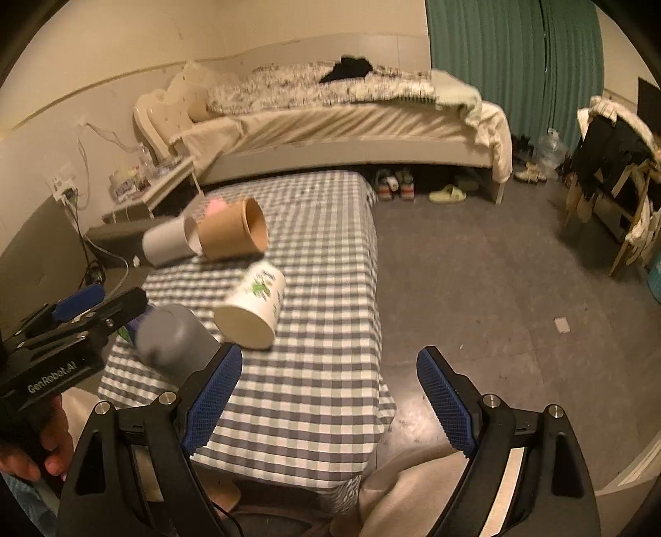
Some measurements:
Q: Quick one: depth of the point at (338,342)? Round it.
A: 0.27 m.
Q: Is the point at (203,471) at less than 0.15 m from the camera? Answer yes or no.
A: No.
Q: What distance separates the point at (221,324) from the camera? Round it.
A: 0.26 m.
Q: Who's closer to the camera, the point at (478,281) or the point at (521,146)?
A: The point at (478,281).
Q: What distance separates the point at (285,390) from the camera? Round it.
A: 0.24 m.
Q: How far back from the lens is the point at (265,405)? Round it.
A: 0.23 m.
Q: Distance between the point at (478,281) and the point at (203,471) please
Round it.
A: 1.07 m.
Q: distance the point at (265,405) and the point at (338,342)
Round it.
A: 0.10 m.
